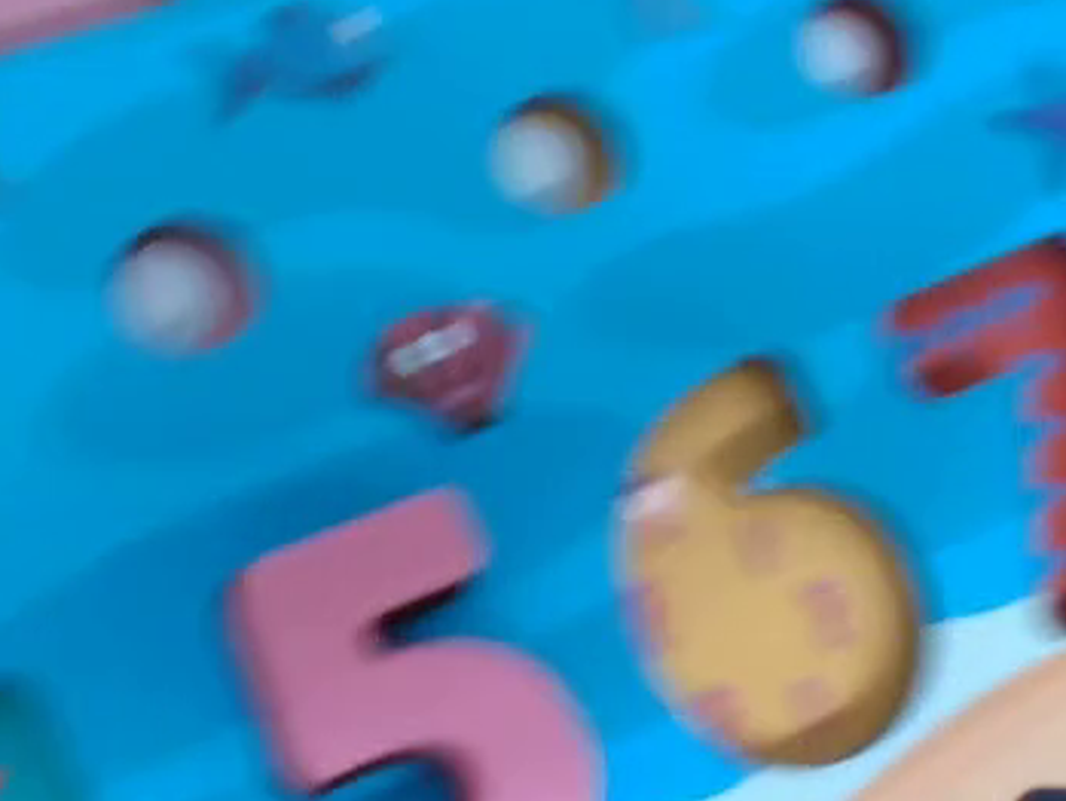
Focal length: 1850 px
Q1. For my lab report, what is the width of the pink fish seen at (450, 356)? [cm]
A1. Something like 1.2 centimetres.

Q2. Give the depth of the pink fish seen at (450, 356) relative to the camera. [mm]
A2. 176 millimetres or so.

